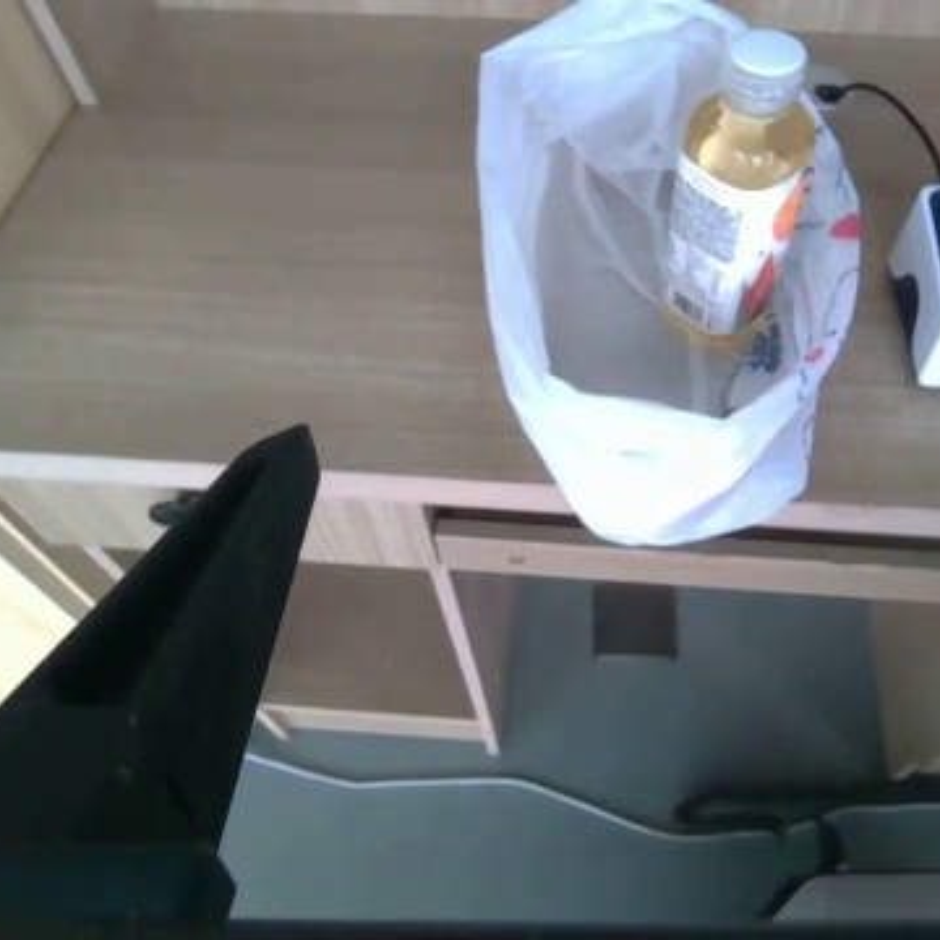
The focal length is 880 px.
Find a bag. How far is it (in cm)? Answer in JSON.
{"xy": [672, 473], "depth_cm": 41.7}
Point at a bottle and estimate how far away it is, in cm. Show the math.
Location: (748, 152)
Opposite edges: (676, 174), (801, 202)
Span in the image = √((801 - 676)² + (202 - 174)²) = 128 px
Actual span ≈ 6.9 cm
Distance = focal length × actual span / span in the image = 880 × 6.9 / 128 = 47.4 cm
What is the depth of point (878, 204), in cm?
62.0
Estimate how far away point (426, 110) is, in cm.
67.7
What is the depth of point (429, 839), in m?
1.06
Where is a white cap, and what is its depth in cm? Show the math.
Location: (763, 74)
Opposite edges: (724, 65), (804, 81)
Span in the image = √((804 - 724)² + (81 - 65)²) = 82 px
Actual span ≈ 3.8 cm
Distance = focal length × actual span / span in the image = 880 × 3.8 / 82 = 40.8 cm
